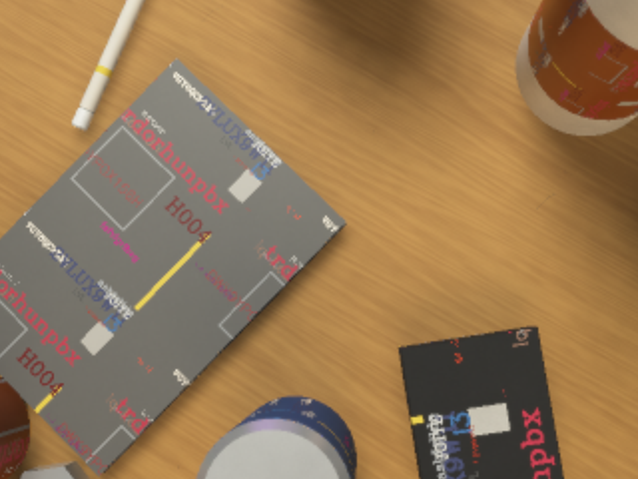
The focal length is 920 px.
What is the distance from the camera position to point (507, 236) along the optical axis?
0.500m

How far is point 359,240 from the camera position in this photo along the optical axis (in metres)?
0.504

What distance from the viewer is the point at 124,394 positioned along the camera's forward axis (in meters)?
0.492

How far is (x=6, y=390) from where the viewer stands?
0.491 meters

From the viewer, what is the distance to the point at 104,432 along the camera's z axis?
49.1cm

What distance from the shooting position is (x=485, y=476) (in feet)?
1.518

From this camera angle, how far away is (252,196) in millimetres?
498

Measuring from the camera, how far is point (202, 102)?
0.503m
